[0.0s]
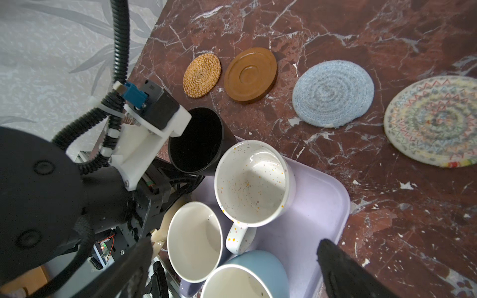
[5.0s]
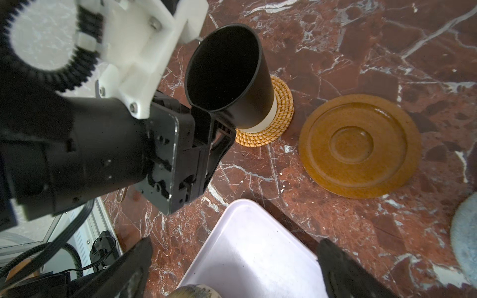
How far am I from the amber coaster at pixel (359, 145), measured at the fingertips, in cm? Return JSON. {"estimate_cm": 17.7}
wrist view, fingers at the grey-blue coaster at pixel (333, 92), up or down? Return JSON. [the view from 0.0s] {"estimate": "up"}
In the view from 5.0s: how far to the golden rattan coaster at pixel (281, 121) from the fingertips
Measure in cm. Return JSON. {"estimate_cm": 17.8}
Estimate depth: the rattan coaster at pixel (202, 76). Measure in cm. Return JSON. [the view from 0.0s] {"estimate_cm": 39.1}
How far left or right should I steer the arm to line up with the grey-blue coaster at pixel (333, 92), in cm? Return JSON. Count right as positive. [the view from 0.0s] {"right_cm": 15.8}
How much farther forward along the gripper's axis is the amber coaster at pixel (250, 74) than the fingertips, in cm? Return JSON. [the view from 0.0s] {"estimate_cm": 29.8}
